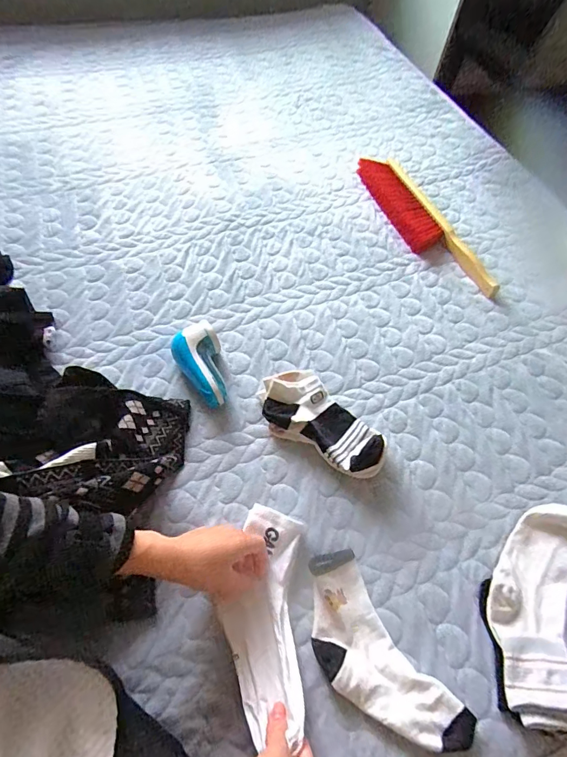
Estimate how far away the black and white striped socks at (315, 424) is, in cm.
58.2
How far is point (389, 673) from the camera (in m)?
0.428
